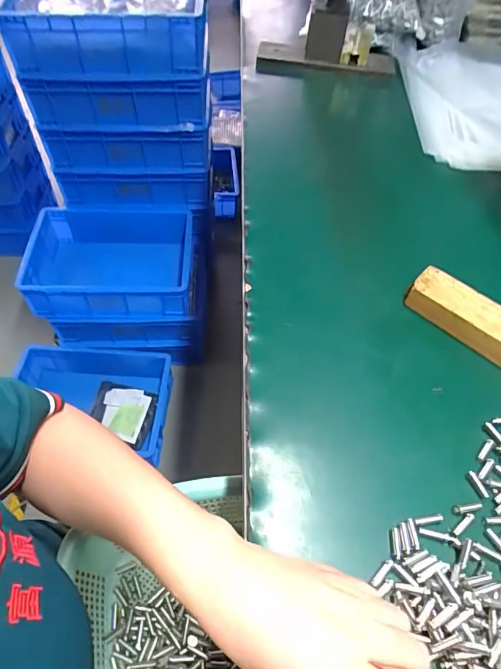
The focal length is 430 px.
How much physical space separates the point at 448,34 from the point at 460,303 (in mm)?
569

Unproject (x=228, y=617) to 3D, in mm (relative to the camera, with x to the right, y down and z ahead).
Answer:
(-12, 149, 202)

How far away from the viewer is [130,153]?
1.123 metres

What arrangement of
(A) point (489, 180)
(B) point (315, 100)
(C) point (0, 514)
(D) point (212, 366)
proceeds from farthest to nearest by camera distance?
(D) point (212, 366) → (B) point (315, 100) → (A) point (489, 180) → (C) point (0, 514)

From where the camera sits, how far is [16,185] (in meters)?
1.315

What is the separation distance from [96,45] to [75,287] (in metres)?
0.484

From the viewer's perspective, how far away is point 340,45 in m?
0.696

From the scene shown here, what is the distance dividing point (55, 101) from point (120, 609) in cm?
105.2

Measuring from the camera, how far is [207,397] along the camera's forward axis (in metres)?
1.404

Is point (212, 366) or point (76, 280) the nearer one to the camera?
point (76, 280)

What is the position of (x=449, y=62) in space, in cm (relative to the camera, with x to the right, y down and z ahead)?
(31.1, -41.4, 75.7)

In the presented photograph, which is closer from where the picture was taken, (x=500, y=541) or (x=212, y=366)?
(x=500, y=541)

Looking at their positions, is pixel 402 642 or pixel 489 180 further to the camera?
pixel 489 180

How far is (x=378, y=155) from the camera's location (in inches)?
24.38

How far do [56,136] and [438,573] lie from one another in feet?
3.840

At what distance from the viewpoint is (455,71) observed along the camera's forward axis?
0.768m

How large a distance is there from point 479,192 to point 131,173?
0.858m

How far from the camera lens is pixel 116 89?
1009mm

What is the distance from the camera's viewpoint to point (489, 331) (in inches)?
15.02

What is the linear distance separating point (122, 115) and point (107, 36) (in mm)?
147

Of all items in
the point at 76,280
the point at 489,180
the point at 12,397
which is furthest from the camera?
the point at 76,280

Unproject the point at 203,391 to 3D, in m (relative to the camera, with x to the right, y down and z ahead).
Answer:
(-0.159, 0.204, 1.397)

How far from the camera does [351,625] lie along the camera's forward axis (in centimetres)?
20.0
